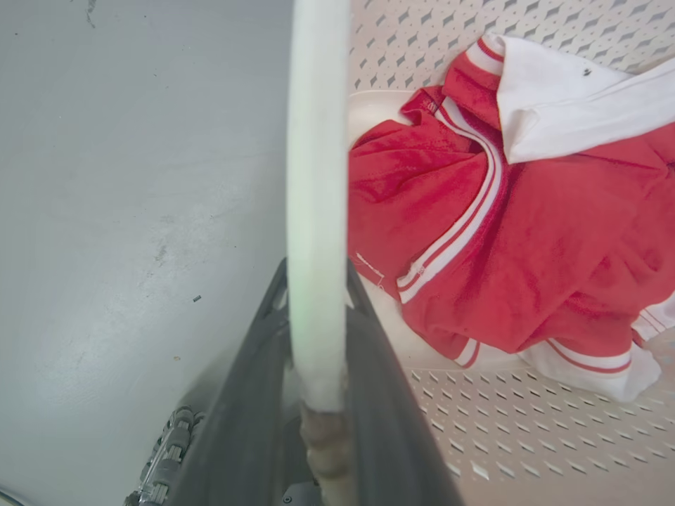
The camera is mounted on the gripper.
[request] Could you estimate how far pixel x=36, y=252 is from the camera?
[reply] Approximately 37.4 centimetres.
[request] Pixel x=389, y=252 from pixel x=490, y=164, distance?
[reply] Straight line: 9.1 centimetres.
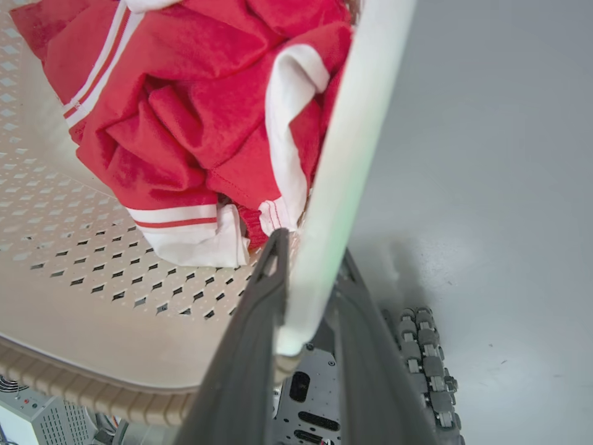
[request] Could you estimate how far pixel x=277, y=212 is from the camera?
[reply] Approximately 16.8 centimetres.
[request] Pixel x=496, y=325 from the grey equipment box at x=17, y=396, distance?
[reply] Straight line: 88.2 centimetres.
